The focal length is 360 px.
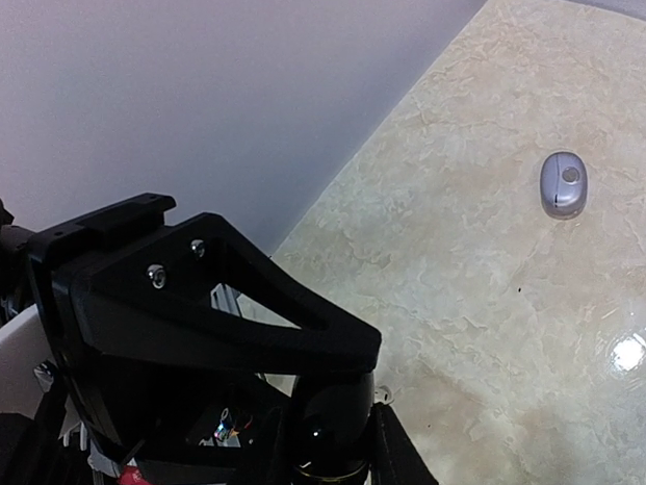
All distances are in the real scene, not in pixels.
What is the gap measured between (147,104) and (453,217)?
0.407 meters

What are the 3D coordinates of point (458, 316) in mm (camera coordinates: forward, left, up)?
(327, -133, -73)

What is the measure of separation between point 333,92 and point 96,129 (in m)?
0.347

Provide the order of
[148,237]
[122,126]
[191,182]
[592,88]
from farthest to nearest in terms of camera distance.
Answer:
[191,182] → [122,126] → [592,88] → [148,237]

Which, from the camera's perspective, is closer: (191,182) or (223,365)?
(223,365)

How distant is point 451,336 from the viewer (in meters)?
0.324

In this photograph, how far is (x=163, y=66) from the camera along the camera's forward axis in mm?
386

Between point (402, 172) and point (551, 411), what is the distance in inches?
13.06

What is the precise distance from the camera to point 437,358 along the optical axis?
0.325 m

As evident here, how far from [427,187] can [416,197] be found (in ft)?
0.056

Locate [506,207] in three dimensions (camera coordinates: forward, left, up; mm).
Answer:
(331, -188, 36)

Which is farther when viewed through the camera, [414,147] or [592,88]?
[414,147]

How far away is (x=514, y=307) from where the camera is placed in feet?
0.953

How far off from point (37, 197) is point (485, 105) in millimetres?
628

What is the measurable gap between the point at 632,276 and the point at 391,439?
0.289 metres

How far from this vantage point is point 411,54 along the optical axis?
1.686ft

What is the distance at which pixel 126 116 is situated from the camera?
1.314 ft

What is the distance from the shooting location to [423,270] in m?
0.374

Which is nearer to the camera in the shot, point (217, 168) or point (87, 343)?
point (87, 343)

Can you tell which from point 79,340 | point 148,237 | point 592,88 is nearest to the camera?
point 79,340

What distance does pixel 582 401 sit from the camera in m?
0.216

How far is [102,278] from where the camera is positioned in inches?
2.99

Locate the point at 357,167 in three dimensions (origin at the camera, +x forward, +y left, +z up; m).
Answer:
(0.515, -0.051, 0.111)
